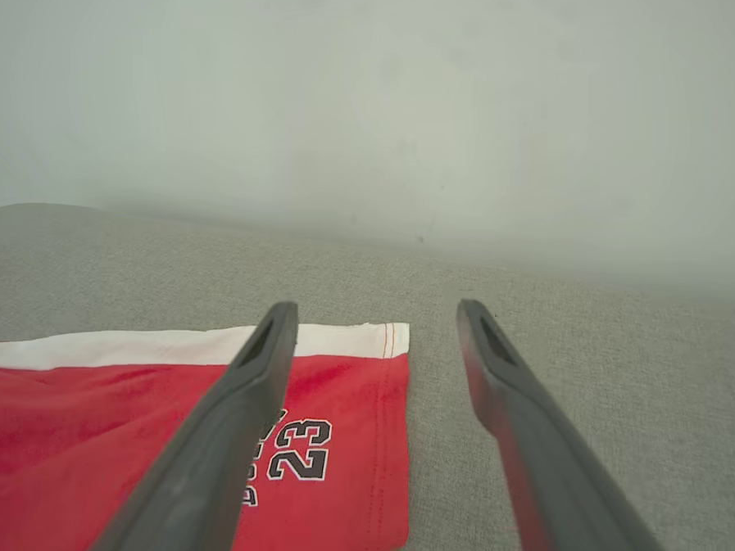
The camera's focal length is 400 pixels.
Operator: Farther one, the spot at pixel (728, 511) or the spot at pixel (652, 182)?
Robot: the spot at pixel (652, 182)
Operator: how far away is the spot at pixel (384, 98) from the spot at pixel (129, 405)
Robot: Straight line: 32.8cm.
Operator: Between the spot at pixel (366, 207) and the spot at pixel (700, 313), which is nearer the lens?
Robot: Should be the spot at pixel (700, 313).
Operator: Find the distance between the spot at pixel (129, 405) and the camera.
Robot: I'd estimate 24.0cm.
